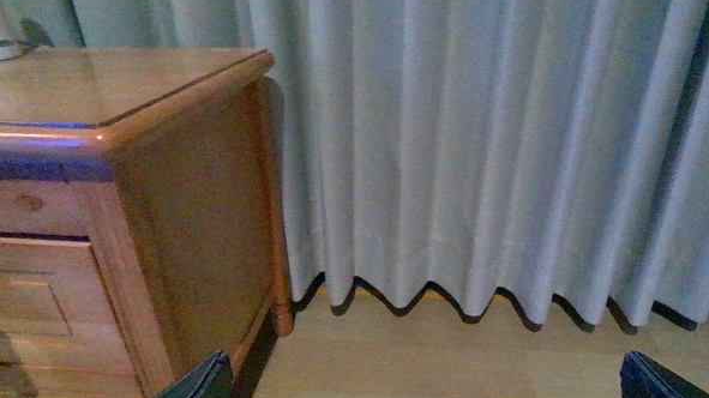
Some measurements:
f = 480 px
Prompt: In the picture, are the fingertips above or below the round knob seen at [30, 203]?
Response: Below.

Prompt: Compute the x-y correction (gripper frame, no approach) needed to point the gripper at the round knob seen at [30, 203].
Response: Left by 30.1 centimetres and down by 8.4 centimetres.

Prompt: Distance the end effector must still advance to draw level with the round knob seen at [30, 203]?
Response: ~28.6 centimetres.

